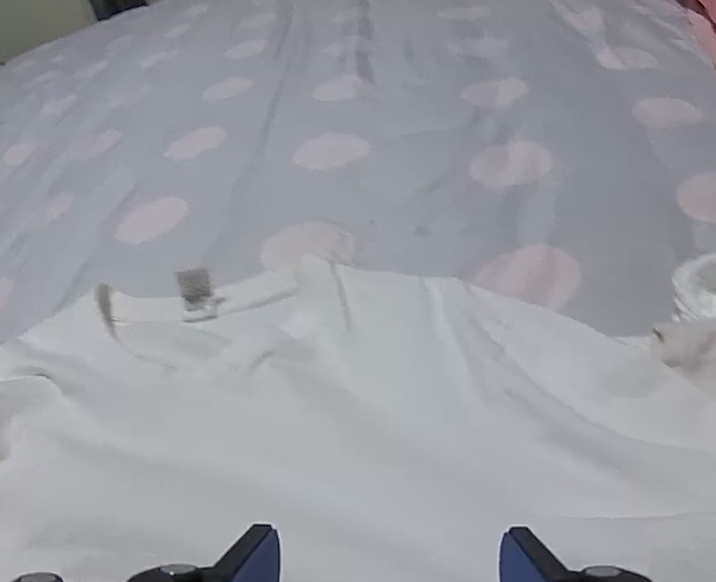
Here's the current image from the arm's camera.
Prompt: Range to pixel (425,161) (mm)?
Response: 510 millimetres.

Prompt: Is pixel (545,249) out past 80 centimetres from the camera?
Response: No.

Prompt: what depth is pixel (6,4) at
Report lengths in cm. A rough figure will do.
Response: 170 centimetres.

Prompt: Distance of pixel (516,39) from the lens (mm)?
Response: 673 millimetres.

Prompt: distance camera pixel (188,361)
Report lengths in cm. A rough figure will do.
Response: 40 centimetres.

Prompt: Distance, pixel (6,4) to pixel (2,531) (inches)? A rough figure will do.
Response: 79 inches.

